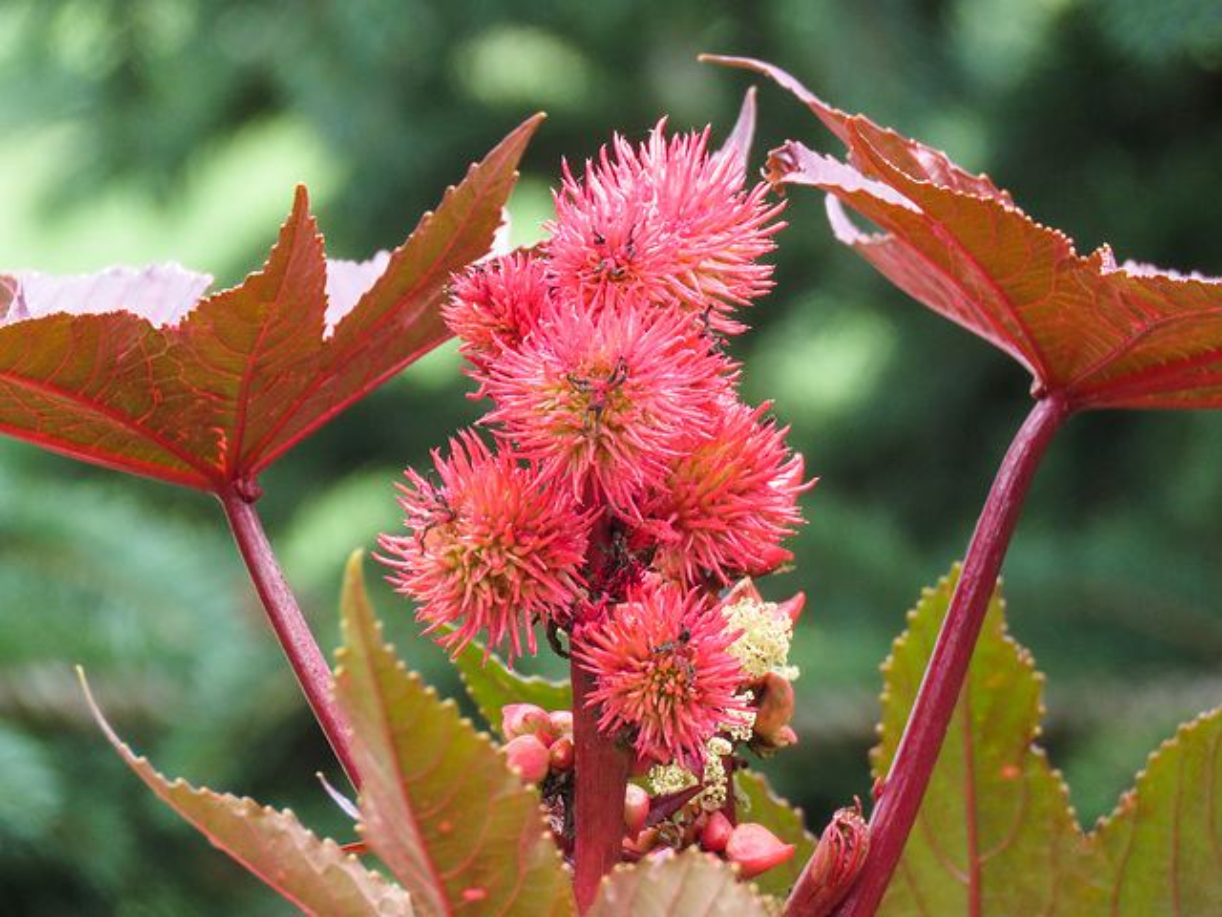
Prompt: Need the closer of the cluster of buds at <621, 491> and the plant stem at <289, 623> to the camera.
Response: The cluster of buds

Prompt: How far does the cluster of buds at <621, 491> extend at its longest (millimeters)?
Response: ~89 mm

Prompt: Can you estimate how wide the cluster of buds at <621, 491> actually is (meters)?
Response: ~0.050 m

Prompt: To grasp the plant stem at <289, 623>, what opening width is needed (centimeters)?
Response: ~0.5 cm

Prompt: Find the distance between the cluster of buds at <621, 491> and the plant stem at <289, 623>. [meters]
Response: ~0.065 m

